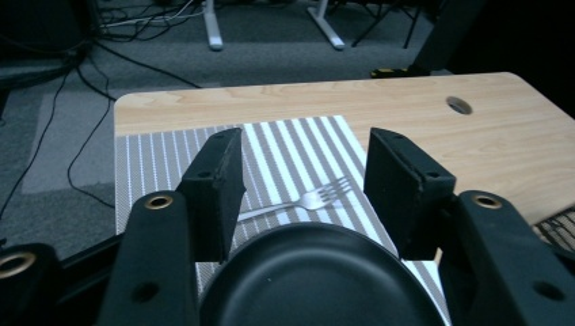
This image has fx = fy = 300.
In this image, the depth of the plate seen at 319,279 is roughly 0.27 m.
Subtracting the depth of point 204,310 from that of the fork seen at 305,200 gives 0.11 m.
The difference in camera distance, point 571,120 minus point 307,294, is 0.31 m.
